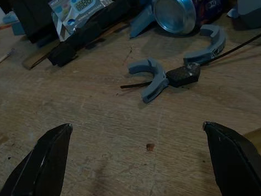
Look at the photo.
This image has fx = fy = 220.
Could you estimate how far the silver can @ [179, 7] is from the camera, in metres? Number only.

0.243

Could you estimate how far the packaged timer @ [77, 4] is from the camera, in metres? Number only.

0.358

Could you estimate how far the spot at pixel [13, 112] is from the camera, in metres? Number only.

0.282

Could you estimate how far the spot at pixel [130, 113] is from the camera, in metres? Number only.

0.204

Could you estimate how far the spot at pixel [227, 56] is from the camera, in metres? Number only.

0.216

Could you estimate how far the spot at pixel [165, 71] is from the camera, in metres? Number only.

0.233

